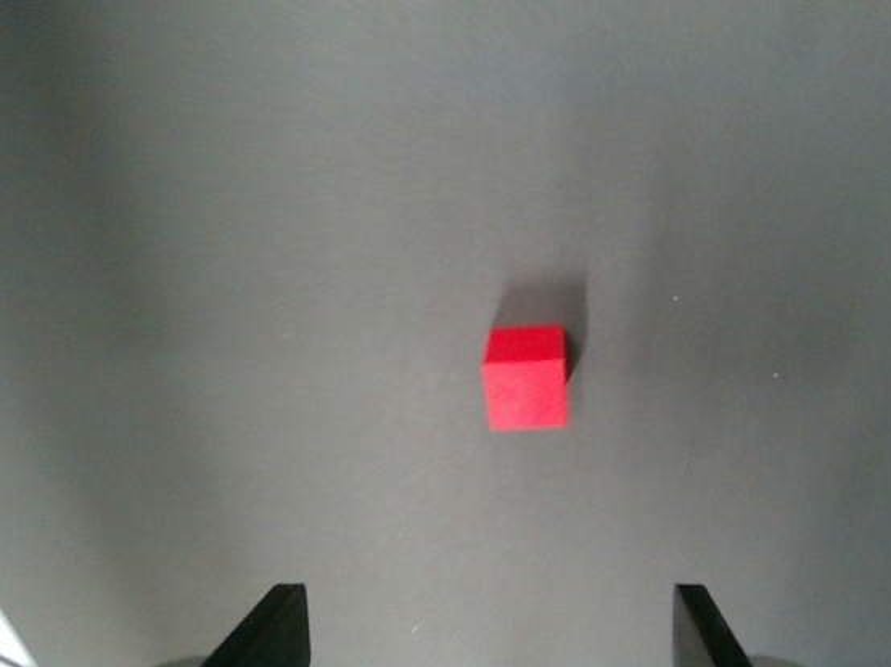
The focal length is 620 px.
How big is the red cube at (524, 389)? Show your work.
Actual size ≈ 4.8 cm
Edges: (522, 329), (527, 430)
Apparent size = √((527 - 522)² + (430 - 329)²) = 101 px
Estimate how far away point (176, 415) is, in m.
0.334
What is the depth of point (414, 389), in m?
0.316
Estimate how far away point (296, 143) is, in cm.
25.7
